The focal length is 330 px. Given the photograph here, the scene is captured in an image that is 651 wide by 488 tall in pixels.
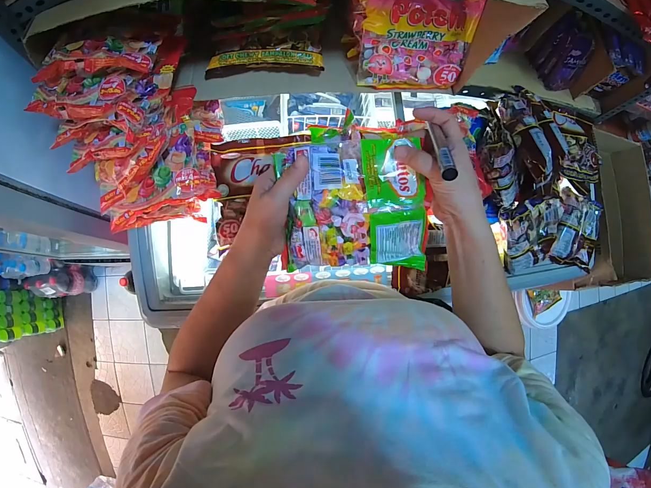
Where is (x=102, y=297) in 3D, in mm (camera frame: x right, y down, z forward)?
(-1018, 241, 1230)

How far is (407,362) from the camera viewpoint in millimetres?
240

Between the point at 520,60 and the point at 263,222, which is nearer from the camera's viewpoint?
the point at 263,222

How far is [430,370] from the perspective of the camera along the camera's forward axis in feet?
0.755

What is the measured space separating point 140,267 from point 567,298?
140.8cm

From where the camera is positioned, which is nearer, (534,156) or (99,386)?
(534,156)

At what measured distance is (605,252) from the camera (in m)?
0.588

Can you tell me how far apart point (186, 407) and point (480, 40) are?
54.7 cm

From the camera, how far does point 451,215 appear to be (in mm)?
329

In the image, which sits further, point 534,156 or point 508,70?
point 508,70

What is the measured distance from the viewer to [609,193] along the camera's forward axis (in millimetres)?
795

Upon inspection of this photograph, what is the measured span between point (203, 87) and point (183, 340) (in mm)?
343

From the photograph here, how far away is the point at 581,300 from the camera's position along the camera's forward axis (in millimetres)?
1411

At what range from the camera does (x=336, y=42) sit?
1.423 feet

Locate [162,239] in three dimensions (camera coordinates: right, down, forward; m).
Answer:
(-0.302, -0.008, 0.554)

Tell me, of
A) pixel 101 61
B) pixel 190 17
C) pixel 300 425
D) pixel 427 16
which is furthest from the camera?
pixel 190 17

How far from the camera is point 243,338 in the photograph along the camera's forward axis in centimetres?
27.5

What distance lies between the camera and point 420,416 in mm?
206

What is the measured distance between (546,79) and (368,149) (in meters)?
0.439

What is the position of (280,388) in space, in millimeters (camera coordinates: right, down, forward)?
(-34, 107, 225)

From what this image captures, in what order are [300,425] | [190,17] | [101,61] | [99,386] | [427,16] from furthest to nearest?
[99,386]
[190,17]
[427,16]
[101,61]
[300,425]

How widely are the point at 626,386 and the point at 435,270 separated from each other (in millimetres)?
2260

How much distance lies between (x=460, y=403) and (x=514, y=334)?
18.6 cm
